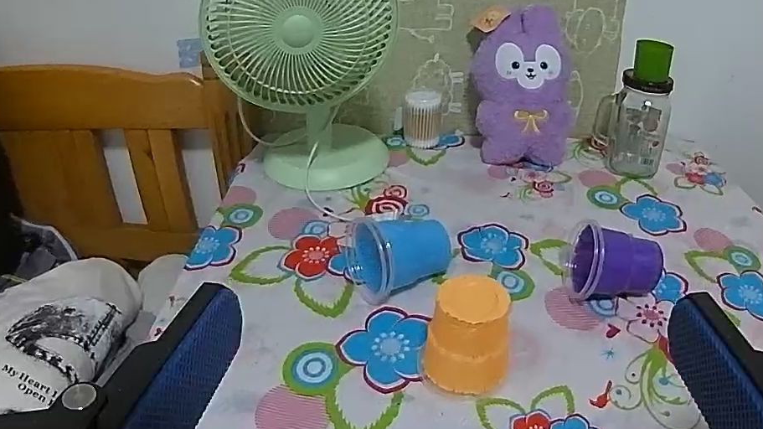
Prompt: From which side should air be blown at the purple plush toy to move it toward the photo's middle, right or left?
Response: right

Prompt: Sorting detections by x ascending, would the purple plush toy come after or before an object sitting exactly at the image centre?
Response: after

